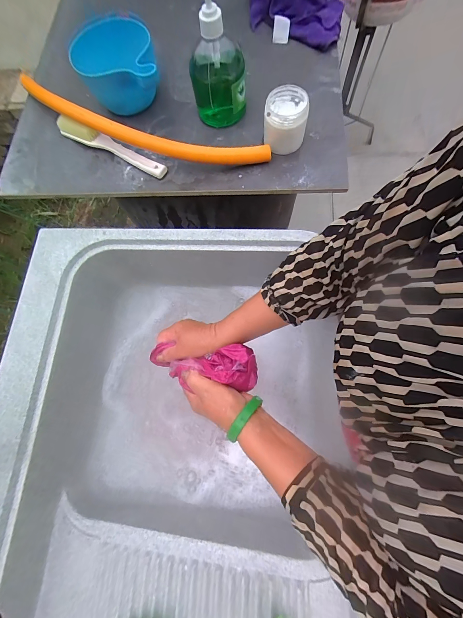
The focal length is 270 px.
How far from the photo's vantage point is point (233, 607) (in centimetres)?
35.3

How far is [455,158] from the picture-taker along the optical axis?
0.543 ft

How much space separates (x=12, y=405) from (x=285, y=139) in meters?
0.574

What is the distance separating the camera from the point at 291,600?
34.2 cm

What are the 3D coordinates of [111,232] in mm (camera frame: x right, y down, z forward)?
(-213, -136, 477)

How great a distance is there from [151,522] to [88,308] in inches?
16.20

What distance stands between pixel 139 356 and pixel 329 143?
54.5cm

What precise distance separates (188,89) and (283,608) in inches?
31.98

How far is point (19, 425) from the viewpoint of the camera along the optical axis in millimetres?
389

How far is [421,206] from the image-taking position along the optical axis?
0.191 meters

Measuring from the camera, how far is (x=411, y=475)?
7.00 inches

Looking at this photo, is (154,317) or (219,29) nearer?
(219,29)

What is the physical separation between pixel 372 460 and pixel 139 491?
1.518 ft

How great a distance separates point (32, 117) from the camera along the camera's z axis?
524mm

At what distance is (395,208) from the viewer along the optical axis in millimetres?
220

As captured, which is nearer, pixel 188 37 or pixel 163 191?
pixel 163 191

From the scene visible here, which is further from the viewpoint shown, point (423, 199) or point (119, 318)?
point (119, 318)

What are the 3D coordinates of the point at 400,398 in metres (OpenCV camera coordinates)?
(0.121, 0.064, 0.193)

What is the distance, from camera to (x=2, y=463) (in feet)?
1.223

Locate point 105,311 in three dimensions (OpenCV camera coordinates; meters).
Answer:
(-0.276, 0.006, 0.589)

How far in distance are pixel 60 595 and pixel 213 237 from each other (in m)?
0.598

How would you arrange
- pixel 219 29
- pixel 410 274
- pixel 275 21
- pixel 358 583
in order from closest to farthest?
pixel 410 274 < pixel 358 583 < pixel 219 29 < pixel 275 21

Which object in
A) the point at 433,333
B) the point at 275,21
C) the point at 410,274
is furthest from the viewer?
the point at 275,21
